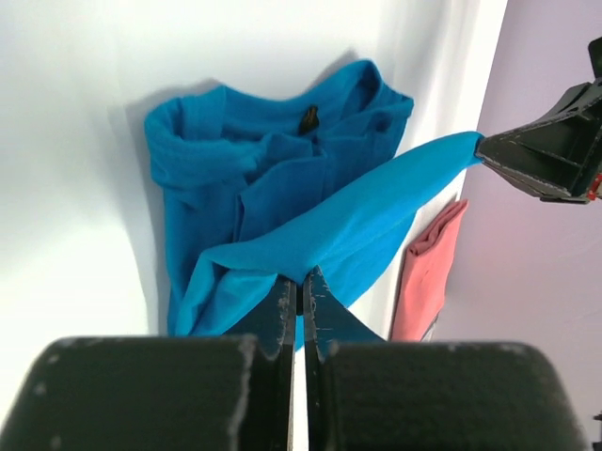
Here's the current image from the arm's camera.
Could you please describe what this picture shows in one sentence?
A robotic gripper in the foreground is at a crumpled blue cloth on a white surface, while another dark gripper at the right holds a corner of the cloth, and a folded reddish-pink cloth lies nearby.
does pixel (6, 185) sit closer to the lens than pixel (547, 281) does
Yes.
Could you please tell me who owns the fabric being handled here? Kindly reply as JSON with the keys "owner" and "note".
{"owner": null, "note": "I'm sorry, but the owner can't be determined from the photo."}
I want to know how far the blue cloth at (310, 226) is from the camera.
~17.0 centimeters.
Need to know the nearer one: pixel (532, 231) or pixel (103, 55).
Pixel (103, 55).
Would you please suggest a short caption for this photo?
Two grippers handling a blue cloth
